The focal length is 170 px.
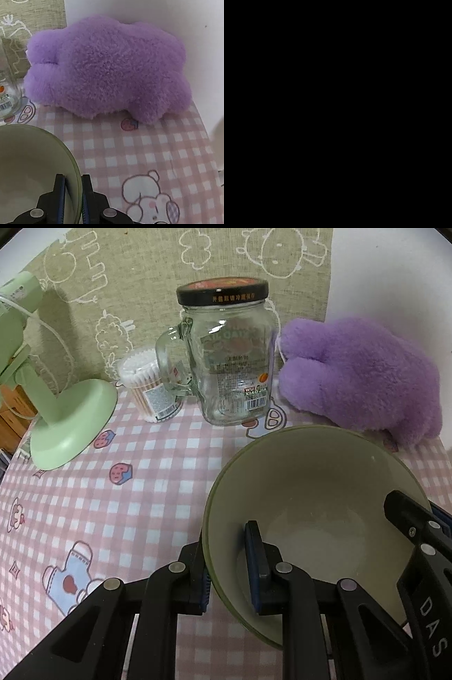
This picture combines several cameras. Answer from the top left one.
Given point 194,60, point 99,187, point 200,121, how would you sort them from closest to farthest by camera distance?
1. point 99,187
2. point 200,121
3. point 194,60

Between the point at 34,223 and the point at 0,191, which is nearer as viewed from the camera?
the point at 34,223

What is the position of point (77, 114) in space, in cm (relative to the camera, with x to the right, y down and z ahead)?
(-4.3, 0.4, 21.4)

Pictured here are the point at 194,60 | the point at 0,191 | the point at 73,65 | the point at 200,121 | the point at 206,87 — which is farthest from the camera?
the point at 206,87

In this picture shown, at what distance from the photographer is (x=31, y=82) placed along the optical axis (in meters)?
0.200

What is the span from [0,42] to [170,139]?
24.5cm

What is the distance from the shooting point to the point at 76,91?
19.2cm

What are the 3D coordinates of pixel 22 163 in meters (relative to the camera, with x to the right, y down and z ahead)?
(-0.083, 0.047, 0.139)

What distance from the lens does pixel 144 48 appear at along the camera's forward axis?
0.183 m

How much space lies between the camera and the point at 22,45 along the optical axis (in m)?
0.235

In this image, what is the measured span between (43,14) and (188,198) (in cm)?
30.5

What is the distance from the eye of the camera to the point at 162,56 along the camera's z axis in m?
0.191

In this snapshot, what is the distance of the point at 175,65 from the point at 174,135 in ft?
0.301

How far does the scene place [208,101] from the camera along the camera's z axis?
1.241 feet

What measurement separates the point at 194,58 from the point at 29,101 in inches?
11.80

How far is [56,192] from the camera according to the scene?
87 millimetres

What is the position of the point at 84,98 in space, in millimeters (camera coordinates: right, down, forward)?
(-31, -15, 195)

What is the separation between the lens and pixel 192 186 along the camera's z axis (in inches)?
7.04

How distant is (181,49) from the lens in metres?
0.213

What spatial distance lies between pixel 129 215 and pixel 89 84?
0.485ft

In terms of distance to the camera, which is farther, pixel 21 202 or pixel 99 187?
pixel 99 187

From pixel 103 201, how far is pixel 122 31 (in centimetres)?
17.5
